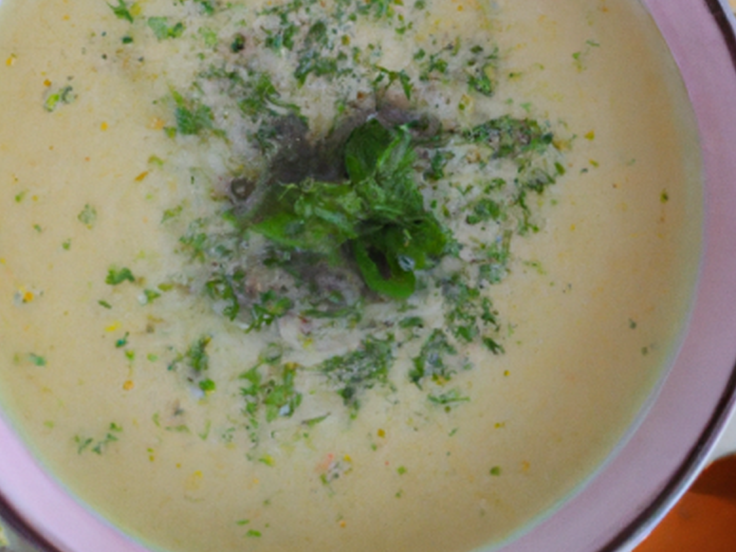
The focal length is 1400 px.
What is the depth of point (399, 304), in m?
0.272
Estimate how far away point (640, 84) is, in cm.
26.8
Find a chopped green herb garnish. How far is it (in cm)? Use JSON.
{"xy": [361, 213], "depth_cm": 26.2}
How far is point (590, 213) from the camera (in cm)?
26.9
